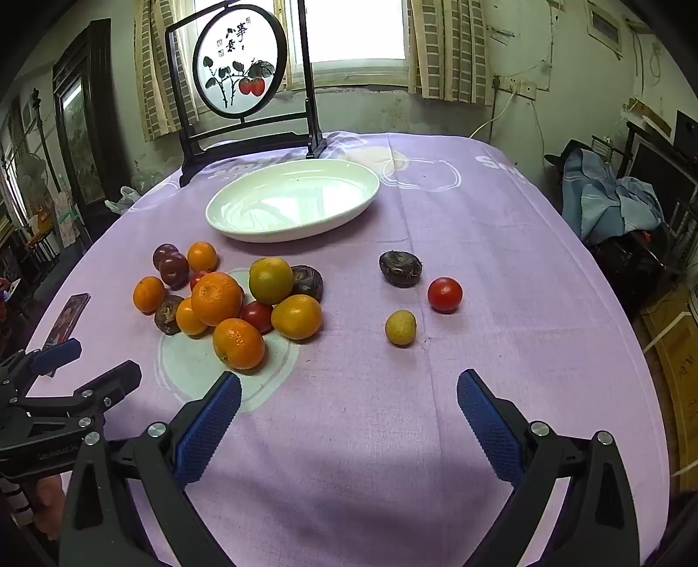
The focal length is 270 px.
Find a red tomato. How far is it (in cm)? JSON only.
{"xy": [444, 295], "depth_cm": 21.8}
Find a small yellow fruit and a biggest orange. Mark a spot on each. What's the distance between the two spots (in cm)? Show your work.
Small yellow fruit: pixel (400, 327), depth ≈ 20.0 cm
Biggest orange: pixel (216, 298), depth ≈ 19.2 cm
Offset in the image plane ≈ 14.4 cm
Depth offset = 20.0 - 19.2 = 0.8 cm
Straight-line distance = sqrt(offset in the image plane^2 + depth offset^2) = sqrt(14.4^2 + 0.8^2) = 14.4 cm
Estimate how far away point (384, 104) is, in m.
0.927
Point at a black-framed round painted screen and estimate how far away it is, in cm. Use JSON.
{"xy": [240, 79], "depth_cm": 40.4}
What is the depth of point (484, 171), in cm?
42.7
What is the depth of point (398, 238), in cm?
30.9
